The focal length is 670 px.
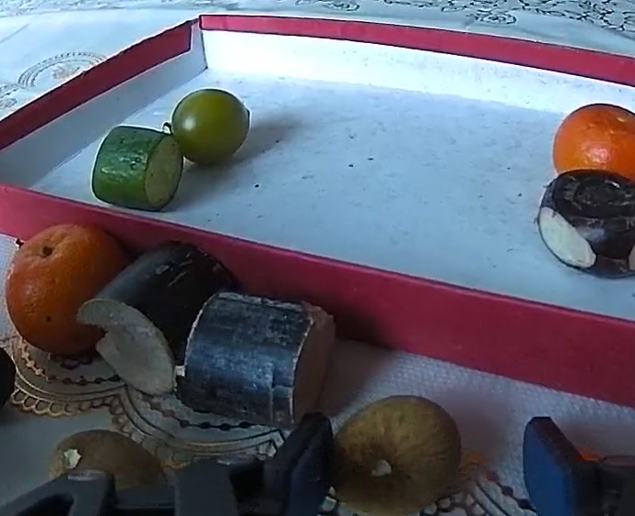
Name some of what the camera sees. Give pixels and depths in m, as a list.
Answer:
- small orange (607, 140): 0.229 m
- brown dried fruit (396, 452): 0.133 m
- green fruit (211, 126): 0.288 m
- red tray (541, 326): 0.163 m

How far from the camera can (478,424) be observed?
0.570 ft

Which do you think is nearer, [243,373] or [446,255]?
[243,373]

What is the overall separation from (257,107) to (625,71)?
0.609 ft

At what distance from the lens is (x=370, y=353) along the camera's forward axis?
197 millimetres

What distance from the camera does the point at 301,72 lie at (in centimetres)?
37.6

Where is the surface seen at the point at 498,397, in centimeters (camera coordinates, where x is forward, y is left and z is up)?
(18.0, -4.9, -3.8)

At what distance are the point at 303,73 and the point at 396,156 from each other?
0.366 feet

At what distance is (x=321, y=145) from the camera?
0.310 m

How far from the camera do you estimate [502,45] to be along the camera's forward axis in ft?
1.044

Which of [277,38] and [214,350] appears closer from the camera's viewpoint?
[214,350]

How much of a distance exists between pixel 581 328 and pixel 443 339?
40 millimetres

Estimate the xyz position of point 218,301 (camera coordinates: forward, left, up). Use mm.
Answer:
(176, 26, -11)

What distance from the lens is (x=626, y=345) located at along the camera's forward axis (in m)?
0.155

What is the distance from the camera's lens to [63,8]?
0.606 metres

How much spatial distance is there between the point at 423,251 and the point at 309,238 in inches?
1.68

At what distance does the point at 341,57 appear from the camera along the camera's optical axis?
0.360 meters

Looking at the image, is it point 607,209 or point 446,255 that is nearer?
point 607,209
